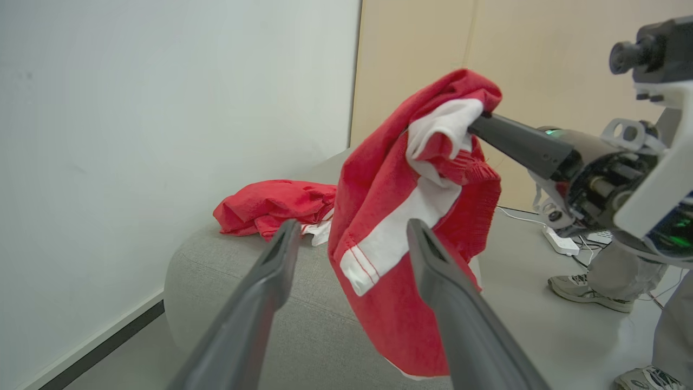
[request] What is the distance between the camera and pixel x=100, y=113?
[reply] approximately 0.482 metres
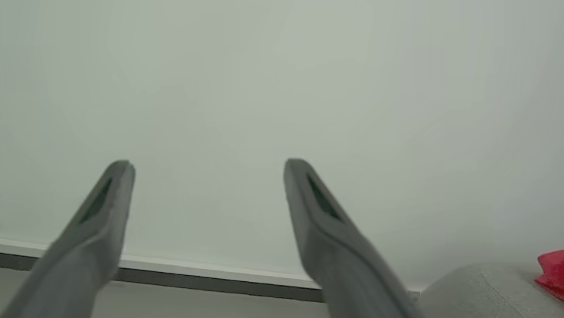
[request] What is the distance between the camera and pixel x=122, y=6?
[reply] approximately 0.542 metres
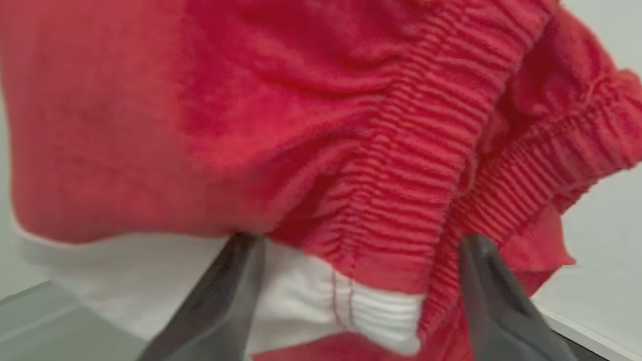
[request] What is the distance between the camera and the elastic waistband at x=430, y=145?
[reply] approximately 0.097 metres
